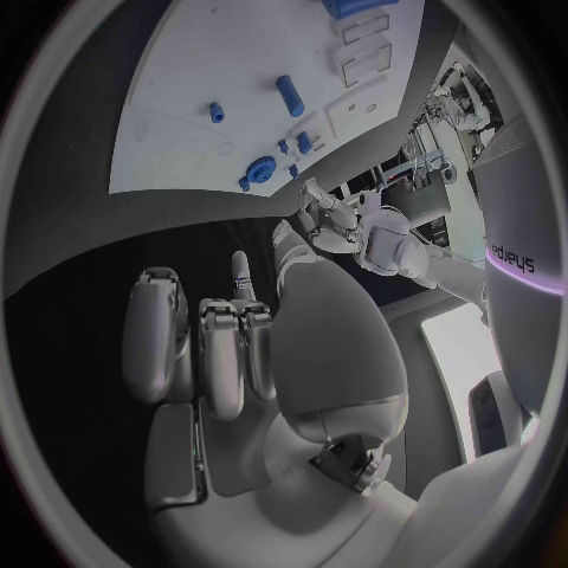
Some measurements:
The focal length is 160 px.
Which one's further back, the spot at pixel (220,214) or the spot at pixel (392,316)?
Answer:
The spot at pixel (392,316).
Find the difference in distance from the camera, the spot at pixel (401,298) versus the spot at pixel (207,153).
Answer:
Roughly 2101 mm.
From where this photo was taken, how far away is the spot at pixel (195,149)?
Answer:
Roughly 159 mm.
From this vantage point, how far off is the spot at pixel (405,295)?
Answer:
Roughly 2252 mm.
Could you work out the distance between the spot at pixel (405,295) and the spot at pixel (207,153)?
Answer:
Roughly 3088 mm.
